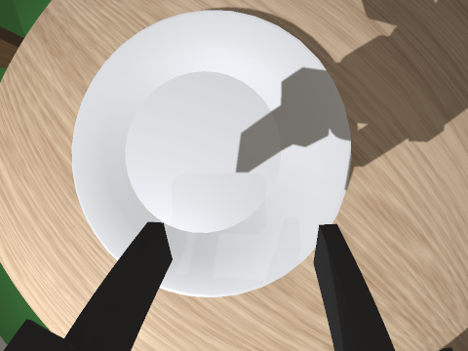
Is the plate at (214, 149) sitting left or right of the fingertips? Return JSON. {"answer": "left"}
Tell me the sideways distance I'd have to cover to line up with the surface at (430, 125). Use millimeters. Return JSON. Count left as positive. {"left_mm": -156}
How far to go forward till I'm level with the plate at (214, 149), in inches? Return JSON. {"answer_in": 2.8}
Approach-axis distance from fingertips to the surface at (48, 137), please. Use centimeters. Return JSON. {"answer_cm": 7.8}
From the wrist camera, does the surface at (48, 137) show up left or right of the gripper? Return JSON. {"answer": "left"}
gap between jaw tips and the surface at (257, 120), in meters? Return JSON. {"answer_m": 0.090}
